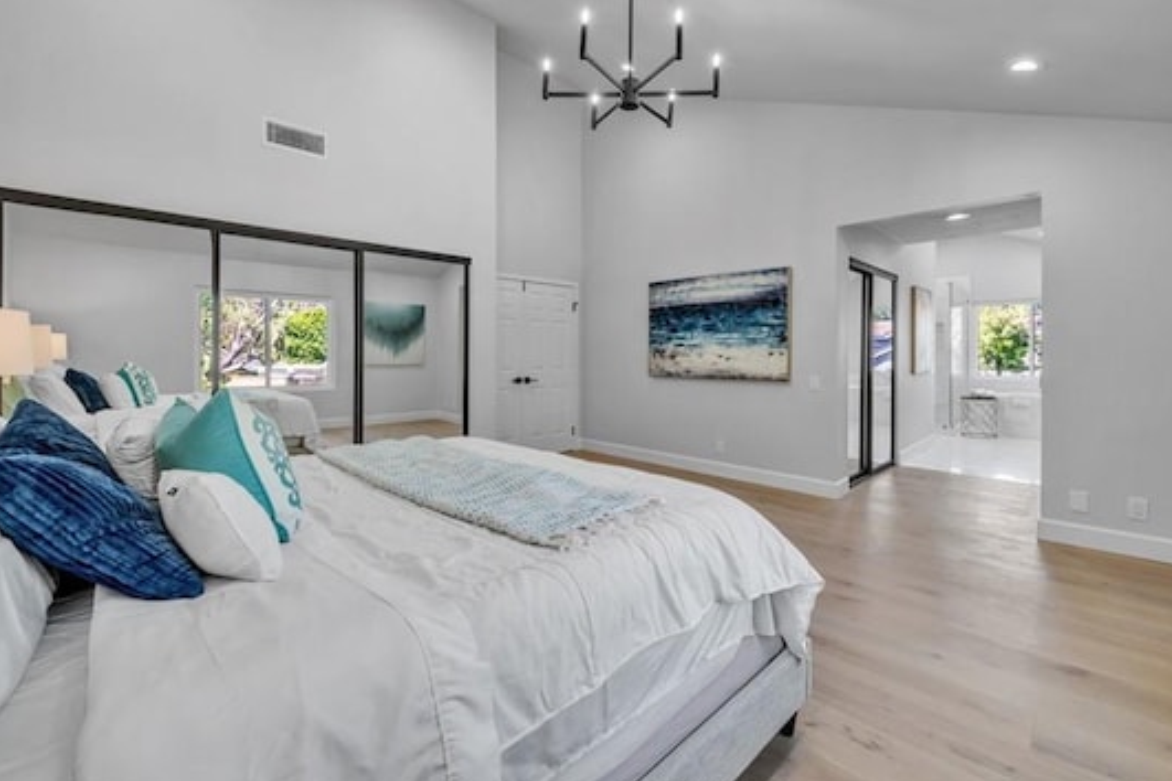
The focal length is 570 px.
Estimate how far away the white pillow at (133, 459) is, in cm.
145.4
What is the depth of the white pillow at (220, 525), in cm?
115.9
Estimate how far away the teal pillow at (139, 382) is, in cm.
298.2
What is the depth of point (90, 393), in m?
2.691
